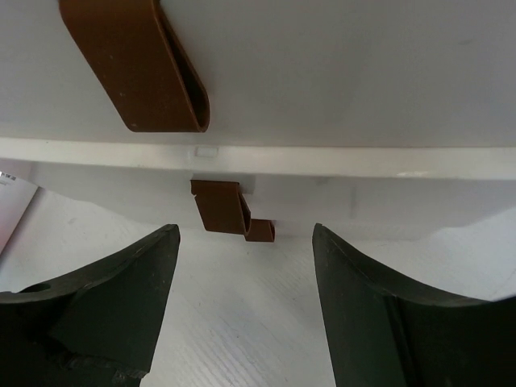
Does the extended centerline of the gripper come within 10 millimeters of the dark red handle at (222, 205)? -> No.
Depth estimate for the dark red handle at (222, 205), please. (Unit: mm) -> 133
